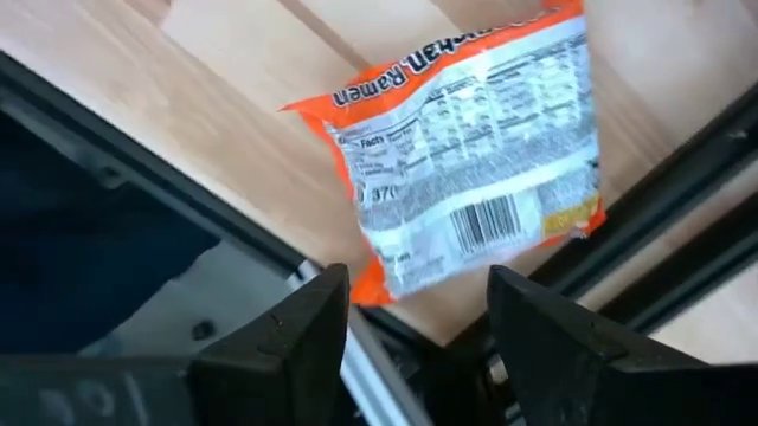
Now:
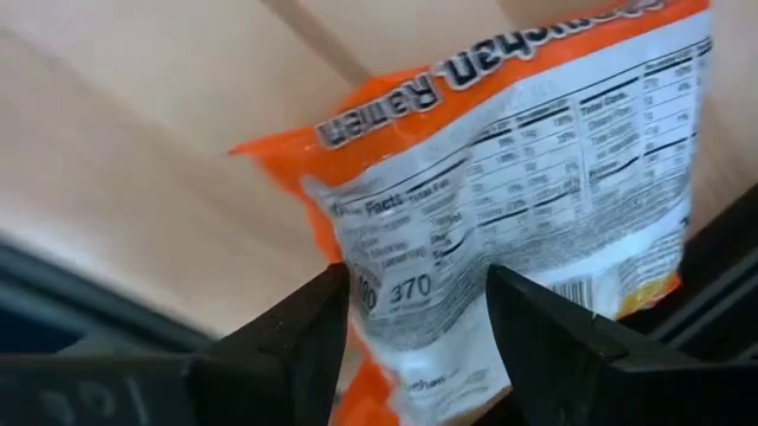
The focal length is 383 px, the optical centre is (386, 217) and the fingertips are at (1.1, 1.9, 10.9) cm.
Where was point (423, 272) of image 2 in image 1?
[393, 183]
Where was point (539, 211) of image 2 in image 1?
[468, 146]
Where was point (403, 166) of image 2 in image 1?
[385, 120]
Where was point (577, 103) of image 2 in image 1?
[484, 79]
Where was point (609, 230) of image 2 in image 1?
[521, 161]
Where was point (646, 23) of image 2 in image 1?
[528, 29]
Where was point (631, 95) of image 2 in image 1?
[524, 73]
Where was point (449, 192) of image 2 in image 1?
[411, 135]
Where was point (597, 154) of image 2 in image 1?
[503, 110]
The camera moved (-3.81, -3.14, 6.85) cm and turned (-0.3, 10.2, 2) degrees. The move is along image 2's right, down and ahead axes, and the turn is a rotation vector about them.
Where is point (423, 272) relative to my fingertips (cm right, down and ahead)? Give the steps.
In image 1: (393, 183)
Lens distortion: small
Corrected for the turn = (393, 183) rotated by (0.3, -10.2, -2) degrees = (323, 181)
Shift in x = 323 - 423 = -100 px
Pixels from centre = 323 - 386 = -63 px
Depth = (focal length * move right - pixels from centre * move ahead) / shift = (383 * (-3.81) - (-63) * 6.85) / (-100) = (-1459.23 - (-431.55)) / (-100) = -1027.68 / (-100) = 10.3 cm
Right of the camera = (x - centre x) * depth / focal length = (423 - 386) * 10.3 / 383 = 1.0 cm
Down from the camera = (y - centre y) * depth / focal length = (272 - 217) * 10.3 / 383 = 1.5 cm
From the fingertips = (right, down, depth) - fingertips = (1.0, 1.5, 10.3) - (1.1, 1.9, 10.9) = (-0.1, -0.4, -0.6) cm
Is that point where the fingertips would close? yes
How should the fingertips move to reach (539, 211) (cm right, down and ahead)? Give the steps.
In image 1: (468, 146)
Lens distortion: small
Corrected for the turn = (468, 146) rotated by (0.3, -10.2, -2) degrees = (396, 144)
Shift in x = 396 - 539 = -143 px
Pixels from centre = 396 - 386 = 10 px
Depth = (focal length * move right - pixels from centre * move ahead) / shift = (383 * (-3.81) - 10 * 6.85) / (-143) = (-1459.23 - 68.5) / (-143) = -1527.73 / (-143) = 10.7 cm
Right of the camera = (x - centre x) * depth / focal length = (539 - 386) * 10.7 / 383 = 4.3 cm
Down from the camera = (y - centre y) * depth / focal length = (211 - 217) * 10.7 / 383 = -0.2 cm
From the fingertips = (right, down, depth) - fingertips = (4.3, -0.2, 10.7) - (1.1, 1.9, 10.9) = (3.2, -2.1, -0.2) cm
Is that point where the fingertips would close? no
